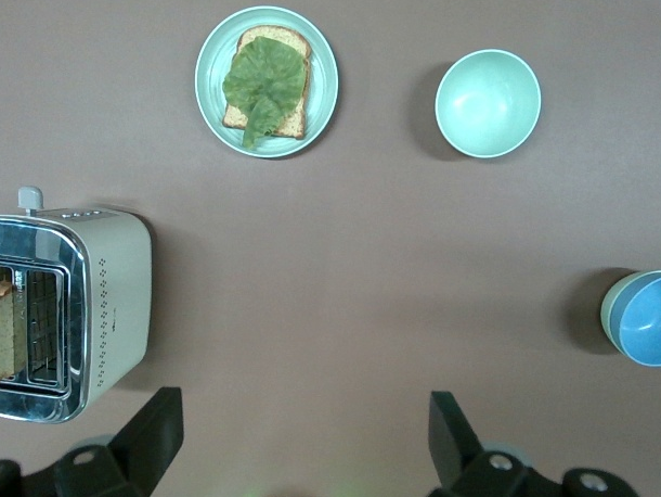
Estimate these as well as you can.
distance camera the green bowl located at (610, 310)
Approx. 57.7 centimetres
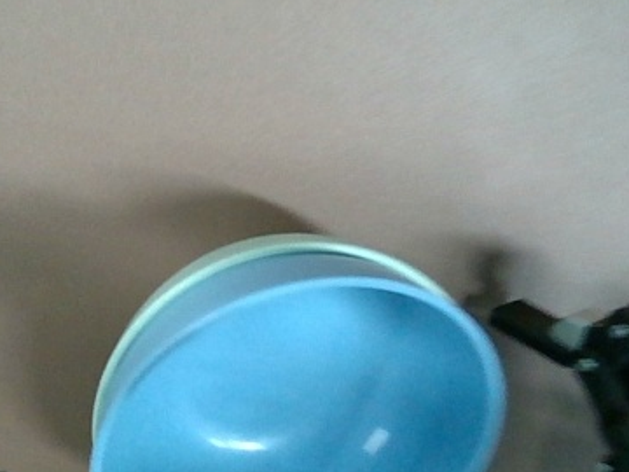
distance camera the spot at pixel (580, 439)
Approx. 33.1 centimetres
